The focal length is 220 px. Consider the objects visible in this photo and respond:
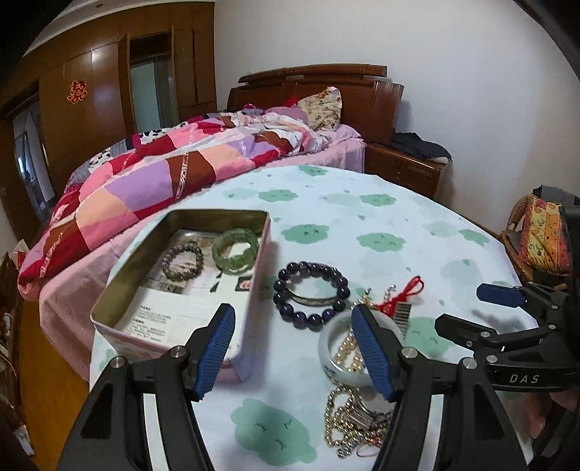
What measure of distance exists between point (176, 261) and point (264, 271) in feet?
0.402

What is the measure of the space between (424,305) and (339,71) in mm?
1849

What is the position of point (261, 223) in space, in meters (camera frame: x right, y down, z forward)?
(-0.040, -0.034, 0.287)

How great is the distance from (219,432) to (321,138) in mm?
1324

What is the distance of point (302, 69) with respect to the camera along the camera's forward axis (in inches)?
59.40

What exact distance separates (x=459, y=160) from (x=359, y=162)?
0.794 m

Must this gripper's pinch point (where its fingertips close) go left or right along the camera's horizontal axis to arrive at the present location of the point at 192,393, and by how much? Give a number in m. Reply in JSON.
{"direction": "left", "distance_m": 0.034}

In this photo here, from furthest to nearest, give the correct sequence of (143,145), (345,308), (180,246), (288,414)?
(143,145) → (180,246) → (345,308) → (288,414)

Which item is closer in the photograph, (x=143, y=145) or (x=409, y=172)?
(x=143, y=145)

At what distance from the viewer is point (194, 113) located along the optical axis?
258.7 cm

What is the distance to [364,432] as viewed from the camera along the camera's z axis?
0.364 feet

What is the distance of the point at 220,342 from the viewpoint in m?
0.090

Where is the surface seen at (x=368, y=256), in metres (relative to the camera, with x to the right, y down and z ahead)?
(0.097, 0.008, 0.273)

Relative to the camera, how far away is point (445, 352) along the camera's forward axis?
159mm

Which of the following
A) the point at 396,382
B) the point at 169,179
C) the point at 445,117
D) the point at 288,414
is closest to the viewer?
the point at 396,382

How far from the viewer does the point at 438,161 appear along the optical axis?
3.644 ft

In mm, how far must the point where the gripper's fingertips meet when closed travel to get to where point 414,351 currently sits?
76

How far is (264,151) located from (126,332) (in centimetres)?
99.0

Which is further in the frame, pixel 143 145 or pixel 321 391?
pixel 143 145

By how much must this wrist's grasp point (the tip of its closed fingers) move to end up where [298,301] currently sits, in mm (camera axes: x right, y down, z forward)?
(7, 18, 93)

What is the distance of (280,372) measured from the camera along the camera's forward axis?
0.540 feet

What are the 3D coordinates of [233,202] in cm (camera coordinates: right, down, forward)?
(-10.4, -8.4, 38.1)

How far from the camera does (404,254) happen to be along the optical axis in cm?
27.3

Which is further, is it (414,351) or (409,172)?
(409,172)

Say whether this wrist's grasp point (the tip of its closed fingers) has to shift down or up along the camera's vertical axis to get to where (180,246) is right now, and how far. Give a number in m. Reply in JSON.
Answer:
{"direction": "up", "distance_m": 0.039}

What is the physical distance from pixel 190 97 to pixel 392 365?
11.606 ft

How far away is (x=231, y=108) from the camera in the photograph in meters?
2.241
